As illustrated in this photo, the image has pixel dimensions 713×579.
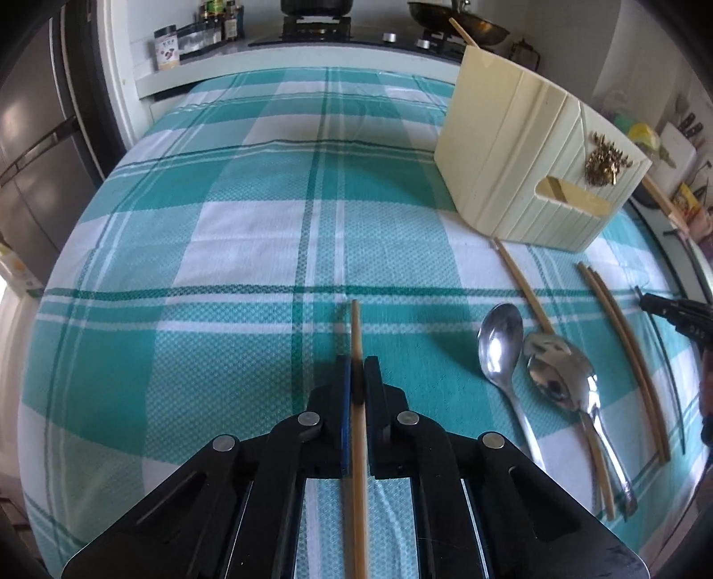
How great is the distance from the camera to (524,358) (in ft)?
0.46

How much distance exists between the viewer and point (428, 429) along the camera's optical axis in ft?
0.22

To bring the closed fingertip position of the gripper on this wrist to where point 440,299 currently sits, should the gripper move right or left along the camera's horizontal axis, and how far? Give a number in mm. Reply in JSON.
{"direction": "right", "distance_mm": 50}

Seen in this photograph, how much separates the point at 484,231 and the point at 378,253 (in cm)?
8.7

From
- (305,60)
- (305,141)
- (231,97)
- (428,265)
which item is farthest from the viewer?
(305,60)

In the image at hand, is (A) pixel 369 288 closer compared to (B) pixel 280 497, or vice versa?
(B) pixel 280 497

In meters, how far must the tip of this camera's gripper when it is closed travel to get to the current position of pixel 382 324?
0.03

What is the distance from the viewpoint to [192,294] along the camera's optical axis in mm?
138

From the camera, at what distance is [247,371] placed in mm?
121

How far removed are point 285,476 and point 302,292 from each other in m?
0.11

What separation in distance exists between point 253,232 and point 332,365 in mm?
99

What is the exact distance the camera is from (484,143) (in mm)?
151

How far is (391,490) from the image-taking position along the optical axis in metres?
0.10

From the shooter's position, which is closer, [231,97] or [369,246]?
[369,246]

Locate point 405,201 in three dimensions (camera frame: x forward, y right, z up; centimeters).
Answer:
(19.7, 3.9, 7.0)

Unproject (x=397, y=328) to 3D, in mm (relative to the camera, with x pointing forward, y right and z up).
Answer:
(142, 23, -17)

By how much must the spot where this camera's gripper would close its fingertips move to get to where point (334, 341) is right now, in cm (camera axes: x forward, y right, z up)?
(0.4, -0.9, 1.2)

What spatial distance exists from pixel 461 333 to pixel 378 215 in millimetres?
97

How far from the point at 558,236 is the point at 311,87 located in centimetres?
40.2

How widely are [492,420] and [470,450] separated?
0.241 ft

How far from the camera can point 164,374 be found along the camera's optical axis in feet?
0.37

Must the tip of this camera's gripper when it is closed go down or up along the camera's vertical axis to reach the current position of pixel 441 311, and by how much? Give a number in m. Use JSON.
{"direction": "up", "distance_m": 0.026}

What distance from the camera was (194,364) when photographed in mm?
119

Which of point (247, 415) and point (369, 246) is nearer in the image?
point (247, 415)

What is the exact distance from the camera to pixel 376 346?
136mm

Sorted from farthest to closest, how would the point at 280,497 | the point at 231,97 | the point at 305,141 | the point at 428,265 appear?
1. the point at 231,97
2. the point at 305,141
3. the point at 428,265
4. the point at 280,497

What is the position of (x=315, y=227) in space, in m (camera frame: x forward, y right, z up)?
(0.173, -0.025, 0.044)
